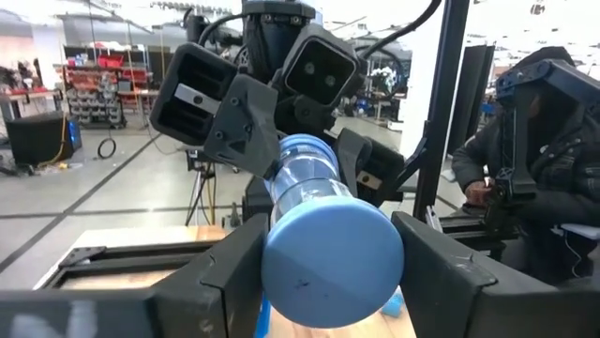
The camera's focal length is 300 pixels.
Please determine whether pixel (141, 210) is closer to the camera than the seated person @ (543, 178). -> no
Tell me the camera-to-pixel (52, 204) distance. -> 2.68 meters
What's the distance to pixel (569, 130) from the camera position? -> 0.96 meters
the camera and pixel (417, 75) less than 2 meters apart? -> no
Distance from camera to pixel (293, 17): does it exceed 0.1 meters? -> yes
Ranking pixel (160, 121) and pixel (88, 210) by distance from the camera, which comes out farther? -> pixel (88, 210)
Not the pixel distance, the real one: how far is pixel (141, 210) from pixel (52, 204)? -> 0.80 meters
